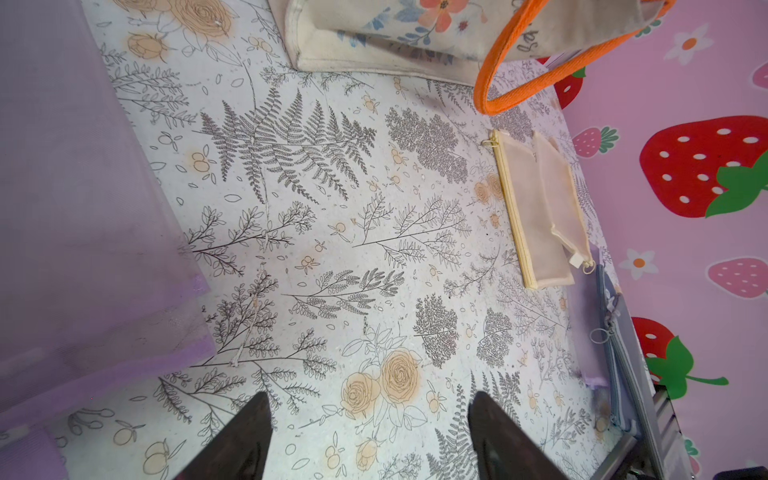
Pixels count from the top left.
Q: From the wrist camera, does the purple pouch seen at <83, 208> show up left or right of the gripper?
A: left
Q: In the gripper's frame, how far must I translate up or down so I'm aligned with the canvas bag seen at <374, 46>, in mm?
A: up by 142
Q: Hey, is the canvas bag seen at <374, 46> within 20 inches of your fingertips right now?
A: yes
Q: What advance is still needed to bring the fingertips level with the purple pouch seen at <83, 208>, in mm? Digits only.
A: 78
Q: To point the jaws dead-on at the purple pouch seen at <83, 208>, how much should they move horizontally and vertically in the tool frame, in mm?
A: left by 160, then up by 41
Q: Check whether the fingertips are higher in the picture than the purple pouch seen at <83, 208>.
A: no
